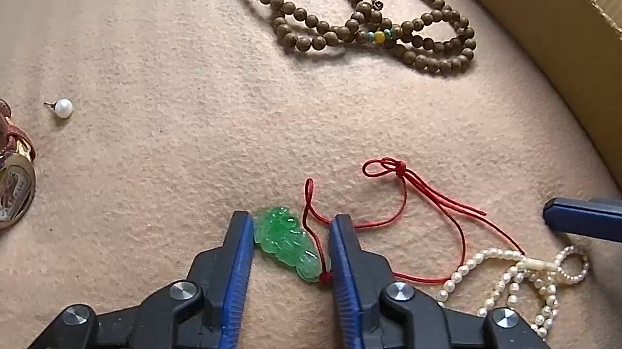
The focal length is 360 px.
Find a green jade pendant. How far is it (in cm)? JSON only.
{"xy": [282, 237], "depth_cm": 12.1}
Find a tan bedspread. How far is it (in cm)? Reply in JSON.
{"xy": [195, 122], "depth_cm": 14.1}
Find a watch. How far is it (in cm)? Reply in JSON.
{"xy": [6, 185], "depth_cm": 10.5}
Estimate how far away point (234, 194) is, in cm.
12.8
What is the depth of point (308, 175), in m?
0.134
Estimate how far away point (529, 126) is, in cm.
15.6
